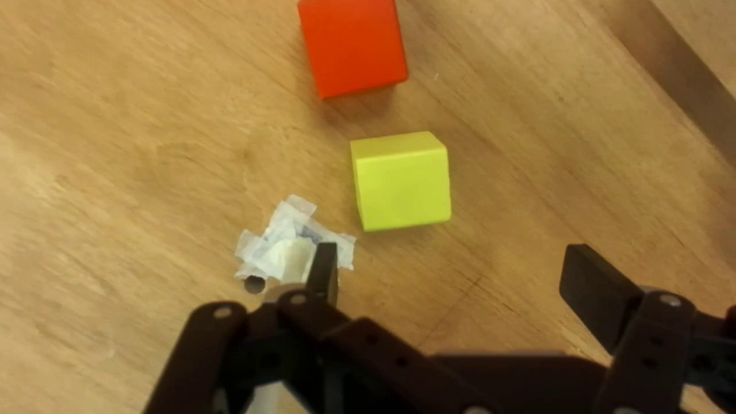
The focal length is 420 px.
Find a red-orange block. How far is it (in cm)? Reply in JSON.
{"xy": [353, 47], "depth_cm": 14.2}
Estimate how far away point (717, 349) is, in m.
0.110
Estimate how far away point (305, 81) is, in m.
0.171
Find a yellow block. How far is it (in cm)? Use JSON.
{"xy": [403, 187], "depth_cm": 15.5}
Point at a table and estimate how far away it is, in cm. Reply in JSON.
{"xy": [169, 169], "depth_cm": 17.3}
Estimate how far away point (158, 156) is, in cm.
17.1
